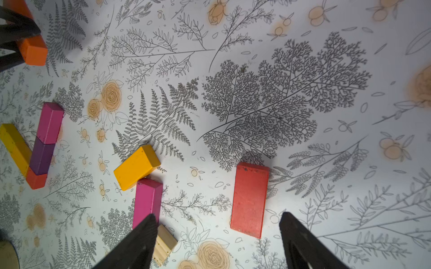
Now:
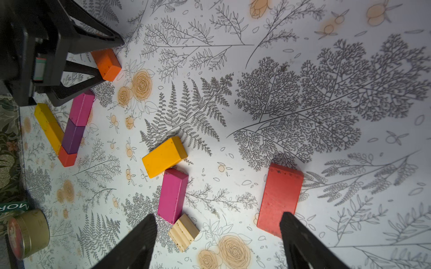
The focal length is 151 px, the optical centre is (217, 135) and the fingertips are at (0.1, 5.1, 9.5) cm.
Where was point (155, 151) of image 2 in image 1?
[126, 161]
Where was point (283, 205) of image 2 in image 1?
[253, 203]
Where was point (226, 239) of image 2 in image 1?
[204, 246]
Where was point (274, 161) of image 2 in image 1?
[242, 160]
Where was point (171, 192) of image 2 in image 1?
[146, 203]
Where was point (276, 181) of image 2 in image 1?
[244, 179]
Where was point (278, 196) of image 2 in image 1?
[247, 195]
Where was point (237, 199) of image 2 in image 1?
[211, 202]
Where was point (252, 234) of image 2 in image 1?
[229, 237]
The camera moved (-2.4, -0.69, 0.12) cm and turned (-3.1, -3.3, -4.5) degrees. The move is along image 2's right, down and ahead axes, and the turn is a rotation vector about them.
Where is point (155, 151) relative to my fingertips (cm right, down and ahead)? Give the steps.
Match in image 1: (126, 161)
Lens distortion: small
With the camera's turn undone = (126, 161) rotated by (3.1, 3.3, 4.5) degrees = (137, 145)
Shift in x = 137 - 155 = -18 px
Pixels from centre = 137 - 217 = -80 px
Depth = (focal length · move right - pixels from centre · move ahead) / shift = (151 · (-2.4) - (-80) · 0.12) / (-18) = (-362.4 - (-9.6)) / (-18) = -352.8 / (-18) = 19.6 cm
Right of the camera ≈ -8.0 cm
Down from the camera ≈ 1.9 cm
Offset = (right, down, depth) - fingertips = (-8.0, 1.9, 19.6) - (0.1, 5.1, 9.5) = (-8.1, -3.2, 10.1) cm
If I closed now, would that point be between the fingertips? no
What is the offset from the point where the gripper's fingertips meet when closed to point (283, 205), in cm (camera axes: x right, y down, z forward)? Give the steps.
Match in image 1: (253, 203)
Lens distortion: small
With the camera's turn undone = (253, 203) rotated by (3.1, 3.3, 4.5) degrees = (256, 197)
Shift in x = 256 - 283 = -27 px
Pixels from centre = 256 - 217 = 39 px
Depth = (focal length · move right - pixels from centre · move ahead) / shift = (151 · (-2.4) - 39 · 0.12) / (-27) = (-362.4 - 4.68) / (-27) = -367.08 / (-27) = 13.6 cm
Right of the camera ≈ 6.0 cm
Down from the camera ≈ 5.9 cm
Offset = (right, down, depth) - fingertips = (6.0, 5.9, 13.6) - (0.1, 5.1, 9.5) = (5.9, 0.8, 4.1) cm
If I closed now, would that point be between the fingertips? no
